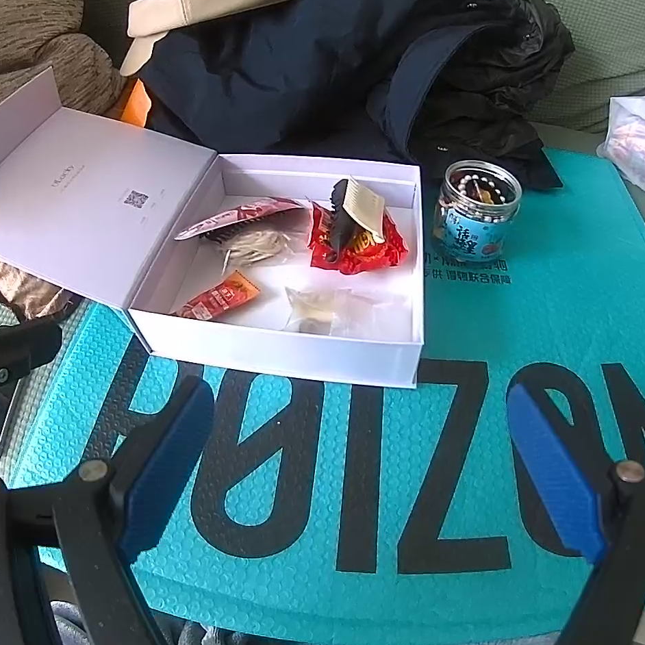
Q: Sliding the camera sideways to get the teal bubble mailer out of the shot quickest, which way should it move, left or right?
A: left
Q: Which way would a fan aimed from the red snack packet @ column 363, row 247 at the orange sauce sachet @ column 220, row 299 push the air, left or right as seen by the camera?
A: left
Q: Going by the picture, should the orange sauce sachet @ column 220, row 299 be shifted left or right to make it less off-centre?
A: right
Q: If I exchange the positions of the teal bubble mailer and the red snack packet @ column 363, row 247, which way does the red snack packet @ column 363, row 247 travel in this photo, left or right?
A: right
